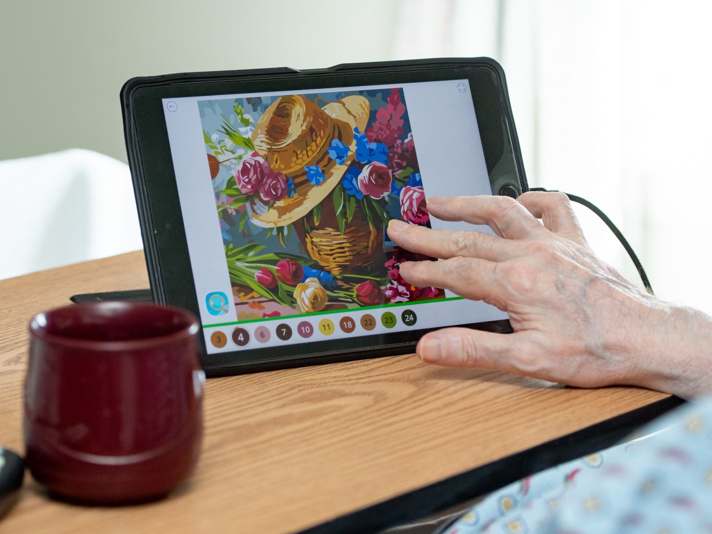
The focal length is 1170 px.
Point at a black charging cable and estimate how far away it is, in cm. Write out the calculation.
Pixel: (614, 230)
Edge pixels: (545, 188), (652, 293)
Size in the image = √((652 - 545)² + (293 - 188)²) = 150 px
Real size ≈ 10.3 cm
Depth = focal length × real size / size in the image = 1170 × 10.3 / 150 = 80.3 cm
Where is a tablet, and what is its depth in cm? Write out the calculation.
Pixel: (311, 200)
Edge pixels: (144, 242), (517, 148)
Size in the image = √((517 - 144)² + (242 - 148)²) = 385 px
Real size ≈ 23.0 cm
Depth = focal length × real size / size in the image = 1170 × 23.0 / 385 = 69.9 cm
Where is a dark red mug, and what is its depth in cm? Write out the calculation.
Pixel: (112, 401)
Edge pixels: (103, 504), (122, 302)
Size in the image = √((122 - 103)² + (504 - 302)²) = 203 px
Real size ≈ 8.9 cm
Depth = focal length × real size / size in the image = 1170 × 8.9 / 203 = 51.3 cm
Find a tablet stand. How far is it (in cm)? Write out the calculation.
Pixel: (115, 296)
Edge pixels: (70, 298), (152, 294)
Size in the image = √((152 - 70)² + (298 - 294)²) = 82 px
Real size ≈ 5.6 cm
Depth = focal length × real size / size in the image = 1170 × 5.6 / 82 = 79.9 cm
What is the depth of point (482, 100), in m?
0.746
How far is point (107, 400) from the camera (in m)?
0.505
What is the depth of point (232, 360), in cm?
66.8
